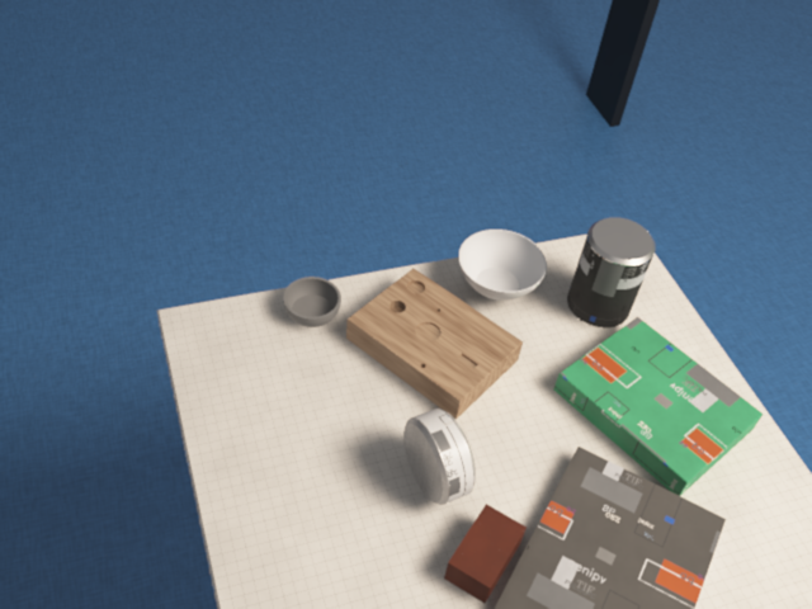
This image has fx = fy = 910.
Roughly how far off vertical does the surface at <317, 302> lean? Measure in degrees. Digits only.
88
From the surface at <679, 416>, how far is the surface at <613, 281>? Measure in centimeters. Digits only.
15.9
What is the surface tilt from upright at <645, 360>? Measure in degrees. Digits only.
90
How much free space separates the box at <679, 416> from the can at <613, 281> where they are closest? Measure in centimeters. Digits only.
1.4
